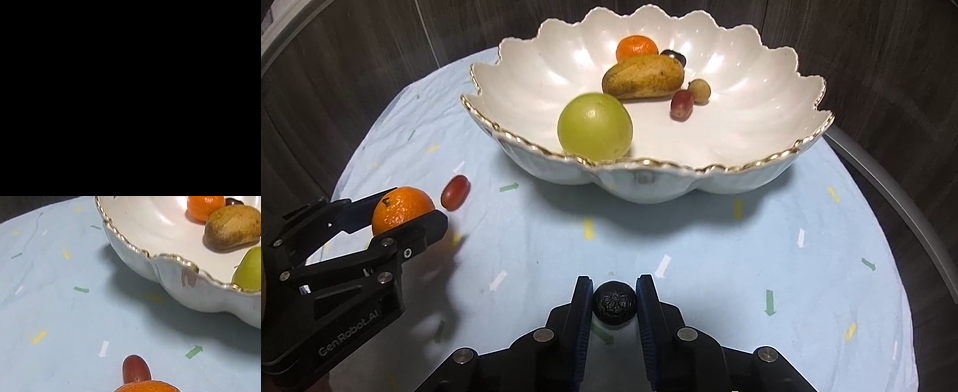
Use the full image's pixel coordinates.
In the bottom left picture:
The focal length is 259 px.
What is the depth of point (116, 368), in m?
0.173
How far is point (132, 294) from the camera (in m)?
0.218
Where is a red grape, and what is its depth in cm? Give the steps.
Position in the image: (136, 369)
Edges: (122, 370), (148, 366)
Apparent span = sqrt((148 - 122)^2 + (370 - 366)^2) = 26 px
Actual span ≈ 1.6 cm
Distance = focal length * actual span / apparent span = 259 * 1.6 / 26 = 15.9 cm
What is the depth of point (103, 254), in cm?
25.9
